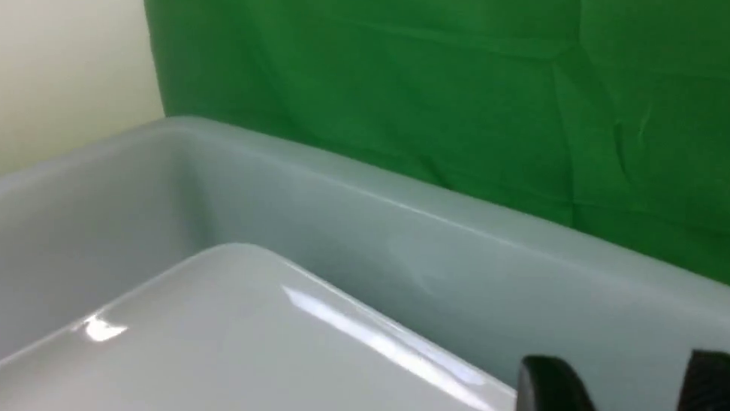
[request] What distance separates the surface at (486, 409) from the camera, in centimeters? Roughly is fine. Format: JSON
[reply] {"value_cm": 30}
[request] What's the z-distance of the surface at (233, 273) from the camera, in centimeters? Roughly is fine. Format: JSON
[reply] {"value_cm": 39}
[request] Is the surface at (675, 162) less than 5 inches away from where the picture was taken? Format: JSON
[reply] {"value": false}
